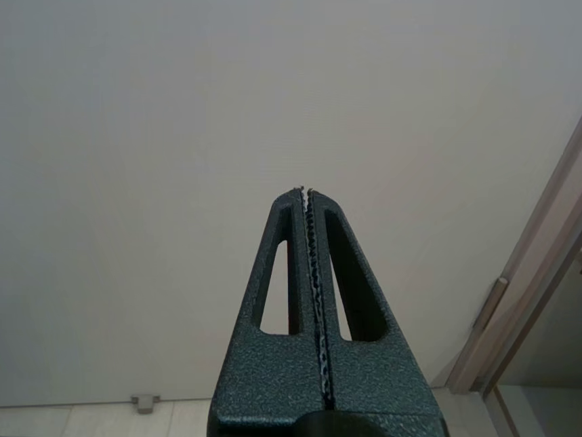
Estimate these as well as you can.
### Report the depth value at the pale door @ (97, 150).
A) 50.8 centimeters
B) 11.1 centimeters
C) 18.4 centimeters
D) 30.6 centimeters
A) 50.8 centimeters

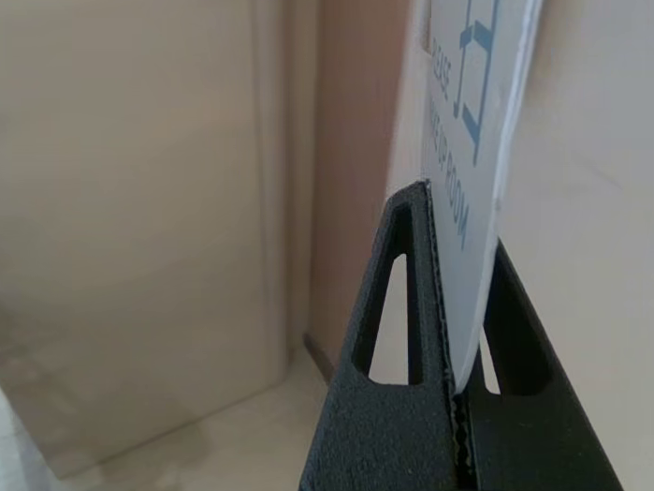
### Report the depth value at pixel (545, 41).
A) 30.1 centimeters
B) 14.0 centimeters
A) 30.1 centimeters

